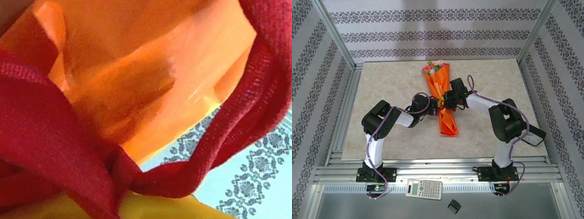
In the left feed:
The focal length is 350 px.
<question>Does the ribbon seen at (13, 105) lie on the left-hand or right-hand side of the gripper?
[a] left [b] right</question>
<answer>[a] left</answer>
